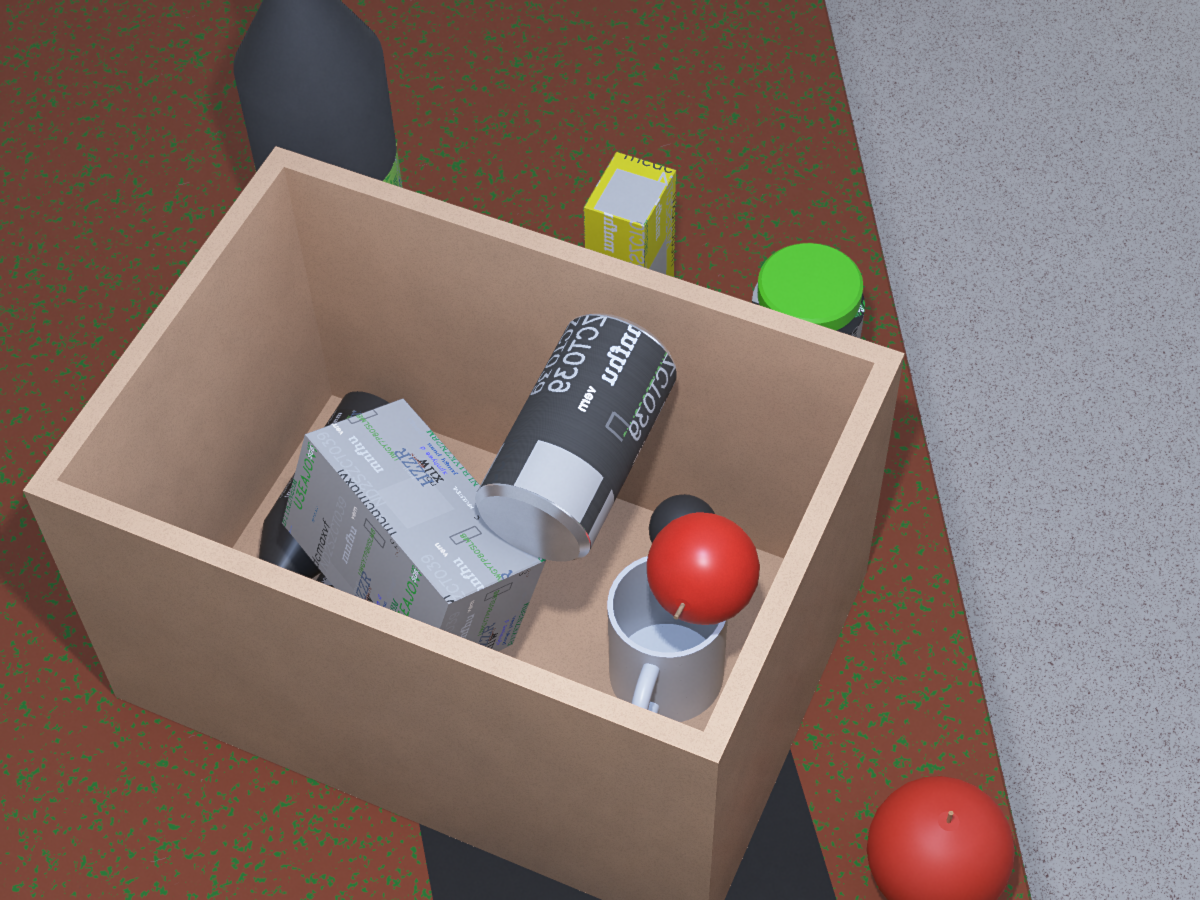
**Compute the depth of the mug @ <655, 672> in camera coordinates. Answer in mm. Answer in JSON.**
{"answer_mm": 1118}

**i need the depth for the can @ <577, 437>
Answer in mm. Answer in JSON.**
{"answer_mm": 1028}

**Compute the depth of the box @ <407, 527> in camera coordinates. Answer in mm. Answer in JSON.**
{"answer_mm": 1055}

